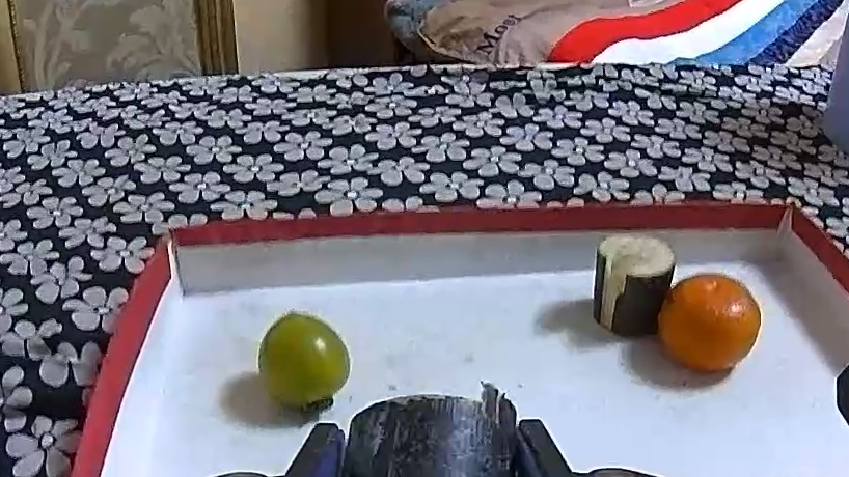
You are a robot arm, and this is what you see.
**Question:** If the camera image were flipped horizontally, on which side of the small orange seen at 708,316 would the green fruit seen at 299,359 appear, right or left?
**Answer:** right

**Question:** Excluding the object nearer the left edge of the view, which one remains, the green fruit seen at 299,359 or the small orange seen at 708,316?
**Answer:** the small orange

